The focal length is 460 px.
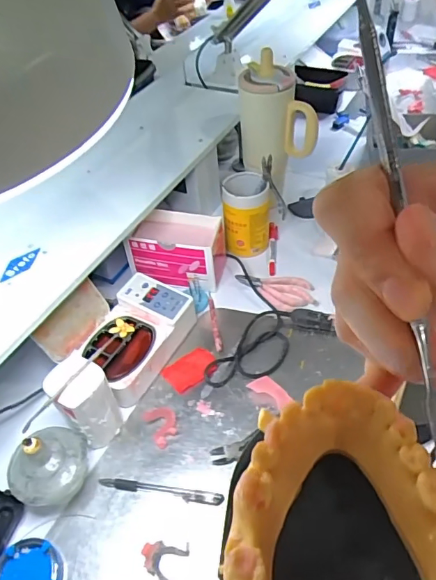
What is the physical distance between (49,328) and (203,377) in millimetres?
231

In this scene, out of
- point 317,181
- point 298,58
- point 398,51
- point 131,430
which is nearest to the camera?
point 131,430

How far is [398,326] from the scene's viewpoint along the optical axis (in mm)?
137

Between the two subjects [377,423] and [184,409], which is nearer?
[377,423]

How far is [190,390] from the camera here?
2.182 ft

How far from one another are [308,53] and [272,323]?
2.795 ft

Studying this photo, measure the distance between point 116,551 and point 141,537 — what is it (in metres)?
0.03

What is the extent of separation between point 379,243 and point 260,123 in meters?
0.71

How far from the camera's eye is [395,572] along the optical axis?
0.14 meters

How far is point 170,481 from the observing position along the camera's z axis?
22.71 inches

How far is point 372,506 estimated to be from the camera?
14.7 centimetres

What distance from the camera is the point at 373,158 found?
1073mm

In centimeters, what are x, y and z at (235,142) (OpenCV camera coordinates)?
(4.0, -34.1, 105.7)

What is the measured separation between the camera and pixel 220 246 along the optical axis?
799 mm

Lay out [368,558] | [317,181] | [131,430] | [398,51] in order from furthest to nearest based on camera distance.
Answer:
1. [398,51]
2. [317,181]
3. [131,430]
4. [368,558]

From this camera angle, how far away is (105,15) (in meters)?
0.26

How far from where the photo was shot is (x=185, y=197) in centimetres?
87.9

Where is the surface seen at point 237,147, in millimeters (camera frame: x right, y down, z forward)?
(45, -333, 1062)

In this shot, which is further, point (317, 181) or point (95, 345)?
point (317, 181)

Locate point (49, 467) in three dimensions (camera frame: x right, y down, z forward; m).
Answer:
(-0.199, 0.210, 0.538)

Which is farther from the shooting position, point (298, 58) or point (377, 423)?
point (298, 58)

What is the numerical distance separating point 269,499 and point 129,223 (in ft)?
2.03

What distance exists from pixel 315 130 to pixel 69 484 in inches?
27.01
